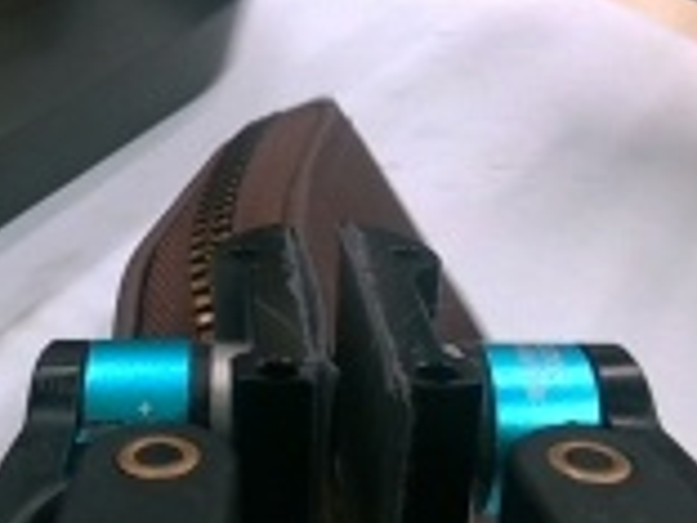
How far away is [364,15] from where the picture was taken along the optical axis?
38.4 centimetres

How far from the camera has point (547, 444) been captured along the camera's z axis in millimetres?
79

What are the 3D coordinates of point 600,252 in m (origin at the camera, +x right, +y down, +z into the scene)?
(0.077, -0.002, 0.312)

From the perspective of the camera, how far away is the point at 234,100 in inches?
12.16

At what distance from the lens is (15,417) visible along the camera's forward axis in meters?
0.193

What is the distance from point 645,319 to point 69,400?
0.774 feet

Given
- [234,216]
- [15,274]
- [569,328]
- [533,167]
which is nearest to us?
[234,216]

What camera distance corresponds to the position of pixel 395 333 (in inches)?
3.60

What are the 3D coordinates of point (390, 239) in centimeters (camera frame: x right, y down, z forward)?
(0.4, -0.2, 10.9)

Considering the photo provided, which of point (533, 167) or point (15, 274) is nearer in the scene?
point (15, 274)

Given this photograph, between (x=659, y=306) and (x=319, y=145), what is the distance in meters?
0.173

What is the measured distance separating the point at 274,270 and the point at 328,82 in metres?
0.242

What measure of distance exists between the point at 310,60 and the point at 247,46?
23 mm

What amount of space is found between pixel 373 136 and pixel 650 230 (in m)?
0.097

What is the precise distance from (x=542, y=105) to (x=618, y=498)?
31.7cm

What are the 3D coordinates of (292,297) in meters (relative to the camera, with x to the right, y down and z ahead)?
(-0.006, 0.004, 0.098)

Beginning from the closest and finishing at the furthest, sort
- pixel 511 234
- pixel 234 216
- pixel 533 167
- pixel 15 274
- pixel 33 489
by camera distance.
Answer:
pixel 33 489
pixel 234 216
pixel 15 274
pixel 511 234
pixel 533 167

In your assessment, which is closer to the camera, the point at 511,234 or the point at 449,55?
the point at 511,234

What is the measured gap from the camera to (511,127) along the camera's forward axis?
13.93 inches

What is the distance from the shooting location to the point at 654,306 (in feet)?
0.989

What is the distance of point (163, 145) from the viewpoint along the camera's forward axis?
0.279 m

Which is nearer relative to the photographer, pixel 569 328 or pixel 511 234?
pixel 569 328

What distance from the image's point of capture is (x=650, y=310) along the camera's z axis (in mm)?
298
